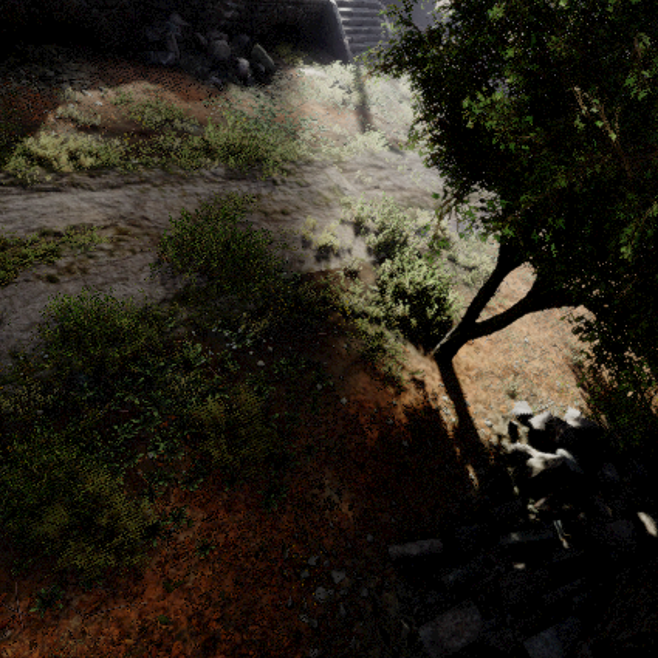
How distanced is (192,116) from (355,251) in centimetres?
523

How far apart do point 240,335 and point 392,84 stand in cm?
1478

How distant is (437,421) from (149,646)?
4652 mm

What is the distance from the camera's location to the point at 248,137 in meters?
11.1

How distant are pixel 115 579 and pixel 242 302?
13.6ft

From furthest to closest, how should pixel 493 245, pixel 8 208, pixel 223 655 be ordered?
1. pixel 493 245
2. pixel 8 208
3. pixel 223 655

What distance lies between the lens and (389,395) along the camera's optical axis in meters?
7.84

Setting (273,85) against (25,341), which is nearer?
(25,341)

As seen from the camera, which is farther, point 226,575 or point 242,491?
point 242,491

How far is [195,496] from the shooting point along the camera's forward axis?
19.0 feet

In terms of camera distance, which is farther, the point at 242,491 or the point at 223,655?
the point at 242,491

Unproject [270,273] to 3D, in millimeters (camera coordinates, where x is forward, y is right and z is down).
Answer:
(8607, -983, -982)

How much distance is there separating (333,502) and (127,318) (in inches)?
145

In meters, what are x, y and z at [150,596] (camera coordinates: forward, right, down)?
(5.08, -1.66, 2.52)

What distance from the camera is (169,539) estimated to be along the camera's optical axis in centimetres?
546

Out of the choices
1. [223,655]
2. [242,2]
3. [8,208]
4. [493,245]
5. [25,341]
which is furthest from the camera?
[242,2]

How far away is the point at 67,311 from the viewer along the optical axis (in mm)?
6238

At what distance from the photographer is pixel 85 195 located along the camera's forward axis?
27.4ft

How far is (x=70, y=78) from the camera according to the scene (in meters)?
10.9

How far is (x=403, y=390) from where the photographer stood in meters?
7.98

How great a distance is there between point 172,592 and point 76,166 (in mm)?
6895

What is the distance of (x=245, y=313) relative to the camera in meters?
7.65

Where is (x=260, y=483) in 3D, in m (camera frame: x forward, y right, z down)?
(6.19, -0.79, 1.83)
